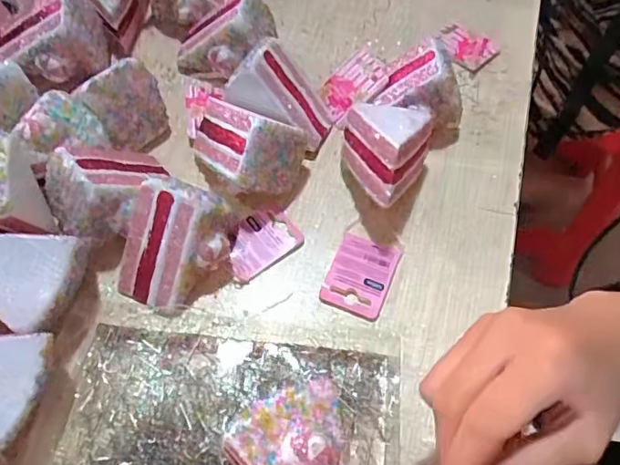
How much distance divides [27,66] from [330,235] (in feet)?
0.962

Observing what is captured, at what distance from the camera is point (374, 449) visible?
320 mm

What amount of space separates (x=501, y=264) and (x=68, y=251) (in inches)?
11.92

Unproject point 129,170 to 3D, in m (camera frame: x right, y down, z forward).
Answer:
(-0.134, -0.046, 0.382)

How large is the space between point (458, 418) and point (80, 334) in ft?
0.836

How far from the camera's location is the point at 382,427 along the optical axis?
1.071ft

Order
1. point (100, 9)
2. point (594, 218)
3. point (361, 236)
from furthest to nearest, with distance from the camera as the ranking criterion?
point (594, 218), point (100, 9), point (361, 236)

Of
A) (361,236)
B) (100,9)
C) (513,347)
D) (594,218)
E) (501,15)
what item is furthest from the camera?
(594,218)

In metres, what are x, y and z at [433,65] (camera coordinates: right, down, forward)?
(0.096, -0.130, 0.400)

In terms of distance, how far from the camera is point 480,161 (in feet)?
1.422

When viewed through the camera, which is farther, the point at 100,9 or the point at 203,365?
the point at 100,9

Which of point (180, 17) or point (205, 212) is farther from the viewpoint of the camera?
point (180, 17)

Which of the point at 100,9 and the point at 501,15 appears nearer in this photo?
the point at 100,9

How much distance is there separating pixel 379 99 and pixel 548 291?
79.6 centimetres

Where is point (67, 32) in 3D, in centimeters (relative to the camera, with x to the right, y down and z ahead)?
(-19.3, -15.9, 40.9)

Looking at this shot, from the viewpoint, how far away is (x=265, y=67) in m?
0.399

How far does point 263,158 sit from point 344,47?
20.0cm

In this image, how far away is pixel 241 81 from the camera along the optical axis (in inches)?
15.49

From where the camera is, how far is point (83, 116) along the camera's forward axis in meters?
0.375

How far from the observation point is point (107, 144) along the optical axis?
0.381m

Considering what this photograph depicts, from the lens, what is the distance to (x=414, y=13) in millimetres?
521

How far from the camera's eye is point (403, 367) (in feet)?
1.141

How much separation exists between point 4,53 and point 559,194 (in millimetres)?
841
